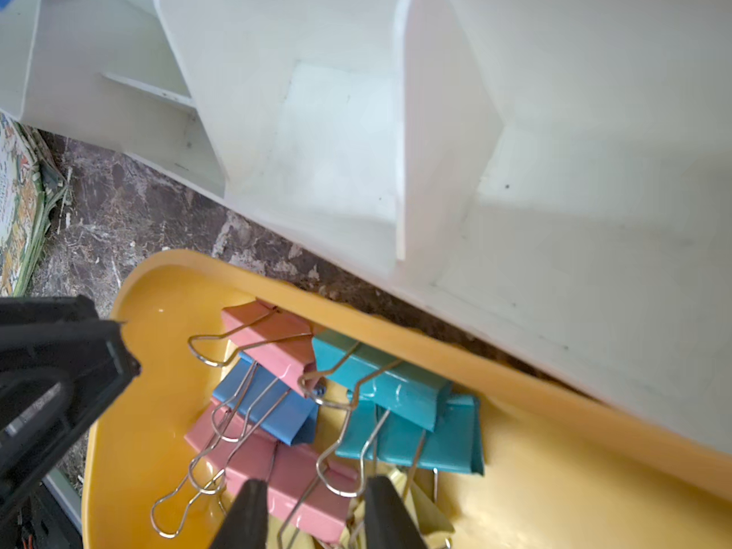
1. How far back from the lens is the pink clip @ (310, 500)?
15 cm
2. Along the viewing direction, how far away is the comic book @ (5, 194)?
34 cm
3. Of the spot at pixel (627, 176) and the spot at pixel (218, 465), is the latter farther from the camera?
yes
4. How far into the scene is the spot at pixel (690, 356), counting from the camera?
12 cm
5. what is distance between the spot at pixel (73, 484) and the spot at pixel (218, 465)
23 cm
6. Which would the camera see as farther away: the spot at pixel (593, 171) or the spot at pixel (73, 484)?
the spot at pixel (73, 484)
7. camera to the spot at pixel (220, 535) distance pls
7 cm
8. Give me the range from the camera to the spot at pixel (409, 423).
14 cm
